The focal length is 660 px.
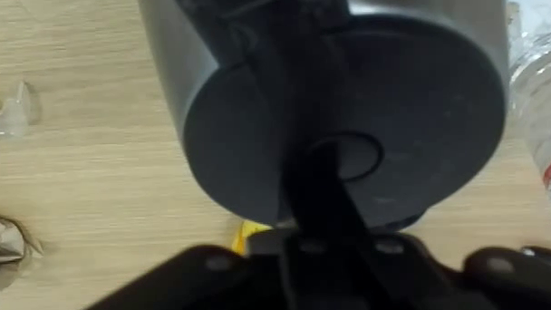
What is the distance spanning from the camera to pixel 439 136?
6.50 inches

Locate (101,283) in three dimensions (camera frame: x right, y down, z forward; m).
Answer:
(-0.166, 0.122, 0.619)

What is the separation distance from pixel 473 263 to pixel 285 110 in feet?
0.17

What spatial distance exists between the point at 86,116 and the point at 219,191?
29.0 cm

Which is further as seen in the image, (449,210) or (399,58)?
(449,210)

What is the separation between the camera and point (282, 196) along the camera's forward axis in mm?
166

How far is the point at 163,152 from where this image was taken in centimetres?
47.6

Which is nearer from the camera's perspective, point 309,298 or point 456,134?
point 309,298

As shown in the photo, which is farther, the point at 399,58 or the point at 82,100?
the point at 82,100

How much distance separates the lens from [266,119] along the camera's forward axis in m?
0.15

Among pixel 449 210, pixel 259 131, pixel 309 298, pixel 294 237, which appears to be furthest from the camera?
pixel 449 210

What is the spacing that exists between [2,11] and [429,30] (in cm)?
30.0

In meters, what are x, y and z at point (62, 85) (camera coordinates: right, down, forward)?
(-0.138, -0.045, 0.418)

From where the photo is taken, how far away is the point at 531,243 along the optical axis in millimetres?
575

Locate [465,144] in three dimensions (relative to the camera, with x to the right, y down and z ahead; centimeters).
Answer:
(4.5, -0.3, 16.8)

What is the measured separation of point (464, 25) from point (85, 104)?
0.33 meters

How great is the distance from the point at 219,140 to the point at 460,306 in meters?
0.07

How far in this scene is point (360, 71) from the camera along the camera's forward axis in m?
0.15

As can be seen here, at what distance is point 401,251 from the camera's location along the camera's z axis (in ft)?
0.43

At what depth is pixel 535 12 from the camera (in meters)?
0.35

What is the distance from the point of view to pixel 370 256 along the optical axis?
12.9cm

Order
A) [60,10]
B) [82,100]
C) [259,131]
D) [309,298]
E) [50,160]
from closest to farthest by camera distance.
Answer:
[309,298], [259,131], [60,10], [82,100], [50,160]

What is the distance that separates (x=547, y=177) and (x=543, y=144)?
0.02 metres
